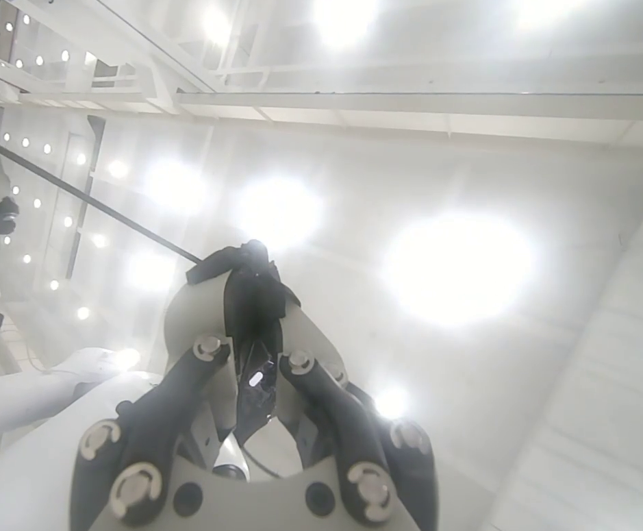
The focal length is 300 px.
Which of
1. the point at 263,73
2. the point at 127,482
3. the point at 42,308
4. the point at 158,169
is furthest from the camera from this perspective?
the point at 42,308

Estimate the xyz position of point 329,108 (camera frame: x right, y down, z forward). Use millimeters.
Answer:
(18, -1169, 2418)

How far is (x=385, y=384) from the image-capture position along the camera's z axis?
8.332 feet

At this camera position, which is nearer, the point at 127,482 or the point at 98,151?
the point at 127,482

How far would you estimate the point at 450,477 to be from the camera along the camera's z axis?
2283mm

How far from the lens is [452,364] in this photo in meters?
2.410

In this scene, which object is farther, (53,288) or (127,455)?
(53,288)

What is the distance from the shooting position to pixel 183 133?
369.8 centimetres

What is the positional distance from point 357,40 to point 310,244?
1.770m

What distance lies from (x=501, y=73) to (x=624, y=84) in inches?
20.79

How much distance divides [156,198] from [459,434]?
4066 millimetres

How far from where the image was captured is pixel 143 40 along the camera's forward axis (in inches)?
98.74

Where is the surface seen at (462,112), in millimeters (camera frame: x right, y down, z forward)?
(779, -882, 2042)

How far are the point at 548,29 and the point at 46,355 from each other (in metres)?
6.716

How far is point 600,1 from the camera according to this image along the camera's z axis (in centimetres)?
209.8

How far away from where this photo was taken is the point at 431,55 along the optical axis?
2.596 metres

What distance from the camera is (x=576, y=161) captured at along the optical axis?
88.21 inches

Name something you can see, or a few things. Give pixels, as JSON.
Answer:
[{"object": "zip tie strap", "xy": [132, 223]}]
